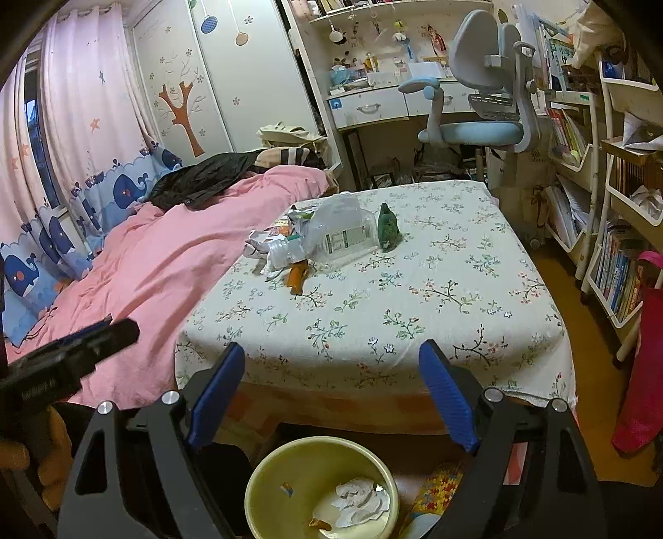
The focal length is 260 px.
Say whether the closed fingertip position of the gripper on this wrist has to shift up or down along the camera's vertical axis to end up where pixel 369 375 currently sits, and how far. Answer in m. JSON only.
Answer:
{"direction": "down", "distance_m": 0.063}

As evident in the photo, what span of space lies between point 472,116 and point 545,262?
0.911m

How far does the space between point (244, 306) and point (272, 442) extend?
344 mm

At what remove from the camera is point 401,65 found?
4.154 ft

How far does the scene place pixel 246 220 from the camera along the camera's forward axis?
0.617 meters

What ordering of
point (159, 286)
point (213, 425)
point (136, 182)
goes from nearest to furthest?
point (213, 425), point (159, 286), point (136, 182)

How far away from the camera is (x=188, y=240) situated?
497mm

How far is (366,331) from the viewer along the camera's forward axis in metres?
0.251

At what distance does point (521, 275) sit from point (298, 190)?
70.6cm

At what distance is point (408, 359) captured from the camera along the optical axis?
0.222 m

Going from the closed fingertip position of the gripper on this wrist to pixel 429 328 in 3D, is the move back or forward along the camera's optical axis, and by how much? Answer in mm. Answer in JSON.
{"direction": "forward", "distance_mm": 100}

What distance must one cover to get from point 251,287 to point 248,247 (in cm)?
6.7

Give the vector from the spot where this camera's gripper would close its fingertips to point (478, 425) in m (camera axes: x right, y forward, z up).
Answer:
(0.045, -0.069, -0.009)

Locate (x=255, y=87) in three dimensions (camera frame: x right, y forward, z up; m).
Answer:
(-0.447, 1.141, 1.130)

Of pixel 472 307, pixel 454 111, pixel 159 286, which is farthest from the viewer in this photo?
pixel 454 111

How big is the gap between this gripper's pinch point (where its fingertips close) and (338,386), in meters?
0.169

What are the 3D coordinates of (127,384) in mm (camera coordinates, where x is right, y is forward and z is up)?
(-293, 255, -151)

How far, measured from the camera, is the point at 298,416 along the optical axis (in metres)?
0.440

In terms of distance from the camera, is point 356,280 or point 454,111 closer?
point 356,280

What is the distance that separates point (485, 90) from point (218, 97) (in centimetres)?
149.4

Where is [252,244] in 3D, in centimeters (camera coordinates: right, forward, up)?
(-12.8, 40.1, 5.7)

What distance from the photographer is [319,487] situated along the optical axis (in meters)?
0.405

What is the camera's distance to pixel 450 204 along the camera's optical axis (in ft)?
1.484

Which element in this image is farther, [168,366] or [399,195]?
[399,195]

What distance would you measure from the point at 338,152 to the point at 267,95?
56.8 cm

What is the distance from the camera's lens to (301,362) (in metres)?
0.264

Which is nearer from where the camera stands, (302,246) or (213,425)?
(213,425)
